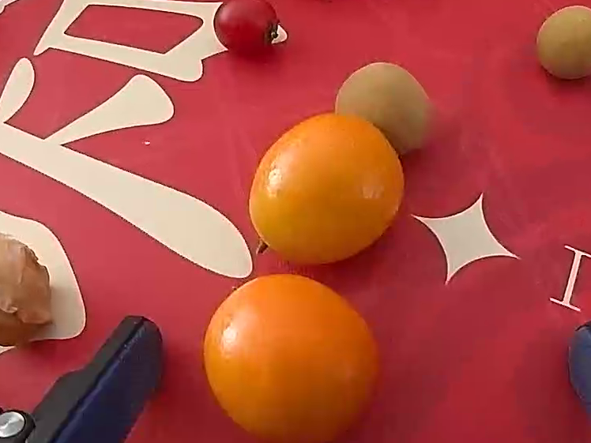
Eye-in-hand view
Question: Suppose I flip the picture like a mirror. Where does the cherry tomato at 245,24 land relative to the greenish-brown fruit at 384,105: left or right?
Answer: right

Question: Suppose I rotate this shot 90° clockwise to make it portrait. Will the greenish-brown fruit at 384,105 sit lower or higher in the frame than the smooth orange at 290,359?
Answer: lower

